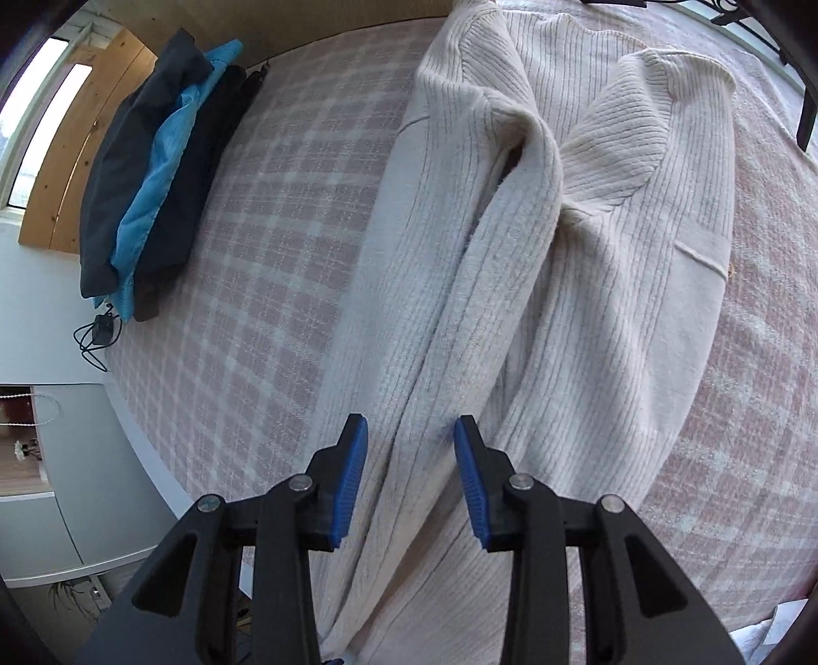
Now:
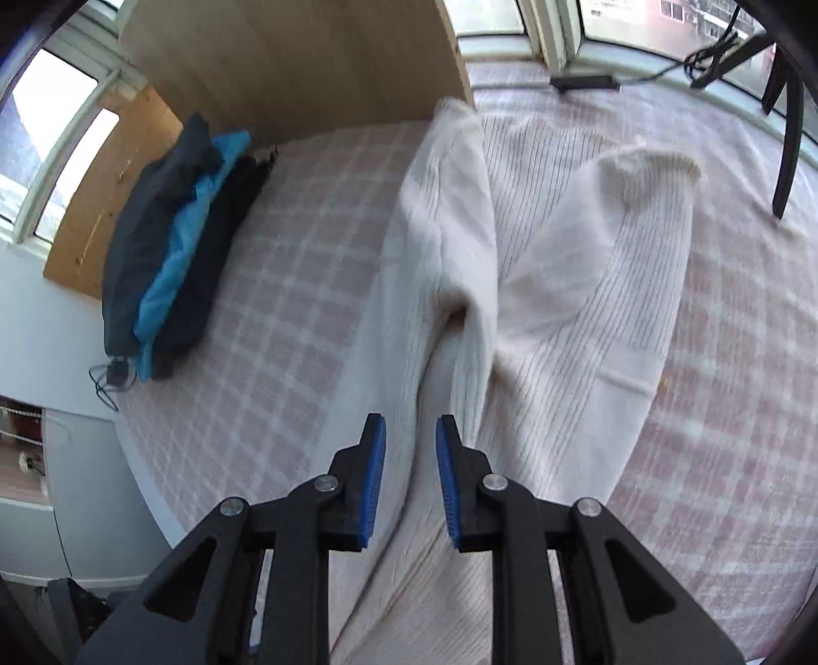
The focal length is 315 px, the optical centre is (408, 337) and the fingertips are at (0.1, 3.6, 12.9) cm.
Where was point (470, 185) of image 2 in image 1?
[497, 60]
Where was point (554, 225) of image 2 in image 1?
[606, 100]
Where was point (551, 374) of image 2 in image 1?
[631, 237]
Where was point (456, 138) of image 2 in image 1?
[474, 21]
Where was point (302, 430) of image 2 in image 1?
[315, 339]
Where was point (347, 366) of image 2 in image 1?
[373, 247]
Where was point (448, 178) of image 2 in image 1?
[471, 56]
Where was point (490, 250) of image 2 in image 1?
[537, 113]
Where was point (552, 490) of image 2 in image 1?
[645, 376]
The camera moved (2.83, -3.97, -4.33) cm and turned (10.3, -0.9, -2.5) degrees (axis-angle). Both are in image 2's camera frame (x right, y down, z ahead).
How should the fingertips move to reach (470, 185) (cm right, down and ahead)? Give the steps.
Match in image 1: (497, 60)
Lens distortion: too large to triangulate
Depth ~ 19.9 cm
Right of the camera ~ 4.4 cm
Down from the camera ~ -10.7 cm
From the fingertips = (right, down, depth) - fingertips = (4.4, -10.7, 19.9) - (0.1, 3.6, 12.9) = (4.3, -14.3, 7.0) cm
If I closed now, would that point be between the fingertips? no
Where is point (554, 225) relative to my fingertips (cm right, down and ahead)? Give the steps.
Match in image 1: (606, 100)
Lens distortion: too large to triangulate
Depth ~ 18.9 cm
Right of the camera ~ 10.1 cm
Down from the camera ~ -7.7 cm
From the fingertips = (right, down, depth) - fingertips = (10.1, -7.7, 18.9) - (0.1, 3.6, 12.9) = (10.0, -11.3, 6.0) cm
If I closed now, would that point be between the fingertips? no
